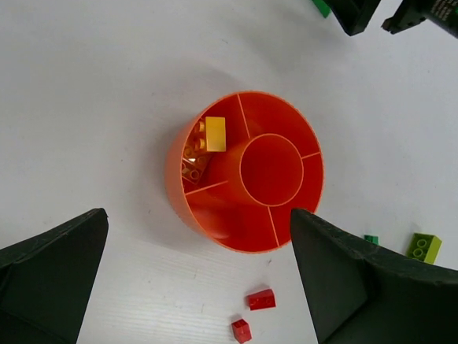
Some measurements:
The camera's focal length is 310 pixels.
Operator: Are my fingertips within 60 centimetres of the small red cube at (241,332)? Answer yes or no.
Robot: Yes.
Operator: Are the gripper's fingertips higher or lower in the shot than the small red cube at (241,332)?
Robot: Higher.
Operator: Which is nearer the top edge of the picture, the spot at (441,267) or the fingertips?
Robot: The fingertips.
